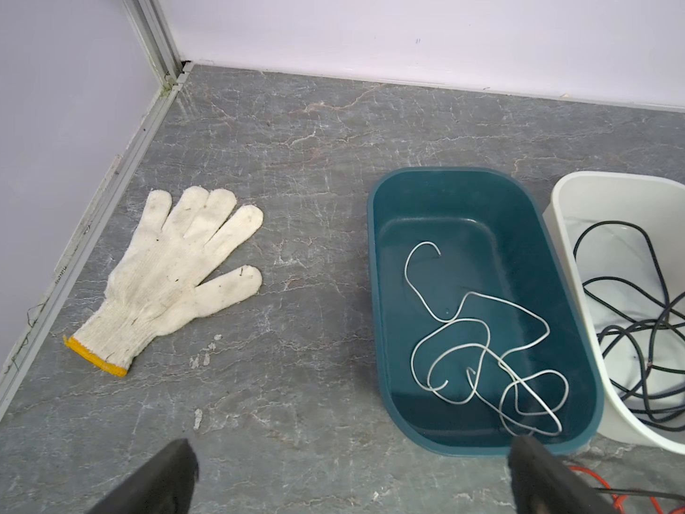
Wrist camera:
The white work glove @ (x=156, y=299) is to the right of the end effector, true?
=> nope
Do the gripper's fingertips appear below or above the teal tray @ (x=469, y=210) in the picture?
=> below
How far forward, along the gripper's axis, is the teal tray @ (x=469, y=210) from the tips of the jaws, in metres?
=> 0.289 metres
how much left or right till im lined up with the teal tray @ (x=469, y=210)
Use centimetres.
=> right: 14.4 centimetres
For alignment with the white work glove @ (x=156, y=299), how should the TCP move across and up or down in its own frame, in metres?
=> left: 0.184 metres; down: 0.070 metres
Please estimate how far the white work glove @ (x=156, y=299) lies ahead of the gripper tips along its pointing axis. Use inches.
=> 8.4 inches
